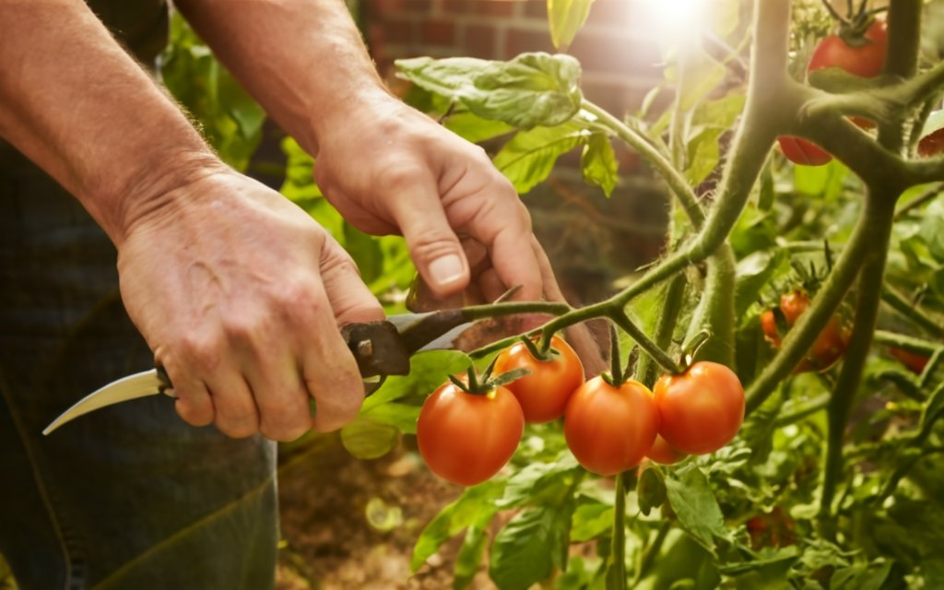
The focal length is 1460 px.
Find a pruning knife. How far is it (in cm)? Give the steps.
Pixel: (359, 339)
Opposite edges: (46, 430), (469, 324)
Span in the image = sqrt((469 - 46)^2 + (430 - 324)^2) = 436 px
Physical span ≈ 19.4 cm
Depth = focal length * physical span / span in the image = 1460 * 19.4 / 436 = 65.0 cm
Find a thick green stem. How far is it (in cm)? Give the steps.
Pixel: (856, 349)
Opposite edges: (825, 531), (888, 196)
Span in the image = sqrt((888 - 825)^2 + (531 - 196)^2) = 341 px
Physical span ≈ 18.1 cm
Depth = focal length * physical span / span in the image = 1460 * 18.1 / 341 = 77.5 cm
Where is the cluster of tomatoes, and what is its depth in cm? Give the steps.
Pixel: (584, 409)
Opposite edges: (417, 427), (742, 407)
Span in the image = sqrt((742 - 417)^2 + (427 - 407)^2) = 326 px
Physical span ≈ 14.6 cm
Depth = focal length * physical span / span in the image = 1460 * 14.6 / 326 = 65.4 cm
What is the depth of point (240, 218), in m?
0.648
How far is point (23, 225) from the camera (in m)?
0.953
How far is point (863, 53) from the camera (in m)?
0.743
